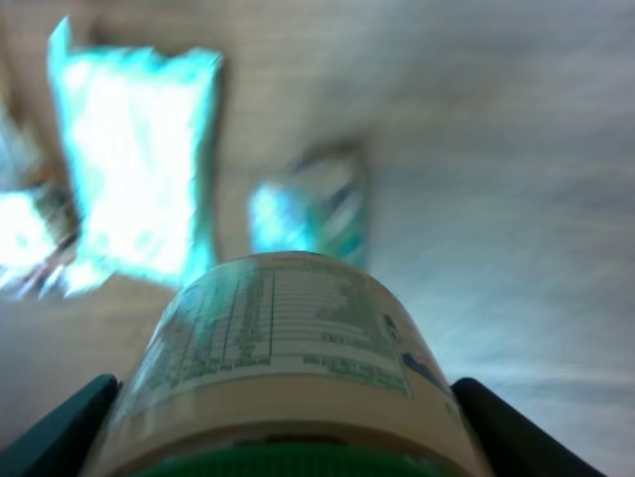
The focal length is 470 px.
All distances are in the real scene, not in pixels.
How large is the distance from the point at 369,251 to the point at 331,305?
5.49 inches

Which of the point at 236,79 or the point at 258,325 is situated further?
the point at 236,79

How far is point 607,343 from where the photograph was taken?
0.204 metres

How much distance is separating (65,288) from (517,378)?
253 mm

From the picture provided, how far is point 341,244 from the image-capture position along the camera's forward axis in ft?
0.608

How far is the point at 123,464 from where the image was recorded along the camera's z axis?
2.26 inches

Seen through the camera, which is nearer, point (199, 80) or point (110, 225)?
point (199, 80)

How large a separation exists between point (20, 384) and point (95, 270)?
0.550ft

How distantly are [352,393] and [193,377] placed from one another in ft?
0.074

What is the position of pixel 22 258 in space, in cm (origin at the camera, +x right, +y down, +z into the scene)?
(-16.7, 1.1, 25.4)

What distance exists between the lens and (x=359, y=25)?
0.589 feet

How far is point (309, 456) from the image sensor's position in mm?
55

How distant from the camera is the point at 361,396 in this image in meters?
0.063

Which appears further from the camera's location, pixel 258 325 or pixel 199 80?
pixel 199 80

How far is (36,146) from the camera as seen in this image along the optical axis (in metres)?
0.246

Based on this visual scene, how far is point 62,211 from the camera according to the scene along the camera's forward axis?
25.3 cm

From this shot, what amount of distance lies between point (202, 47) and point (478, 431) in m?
0.187

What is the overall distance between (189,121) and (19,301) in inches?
8.81

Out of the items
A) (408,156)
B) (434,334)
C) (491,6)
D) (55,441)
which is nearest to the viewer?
(55,441)

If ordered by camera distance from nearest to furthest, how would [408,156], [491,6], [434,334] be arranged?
[491,6], [408,156], [434,334]

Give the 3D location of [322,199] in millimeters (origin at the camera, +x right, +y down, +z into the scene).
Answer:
(2, -14, 166)

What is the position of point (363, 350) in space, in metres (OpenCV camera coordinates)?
(0.007, 0.017, 0.072)

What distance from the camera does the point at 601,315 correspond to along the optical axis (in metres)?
0.200
